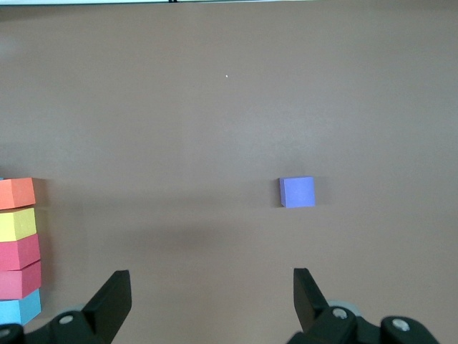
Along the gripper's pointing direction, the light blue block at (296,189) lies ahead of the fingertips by 0.40 m.
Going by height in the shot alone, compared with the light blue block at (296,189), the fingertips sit lower.
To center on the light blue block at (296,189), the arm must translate right.
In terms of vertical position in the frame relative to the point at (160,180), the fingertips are further down.
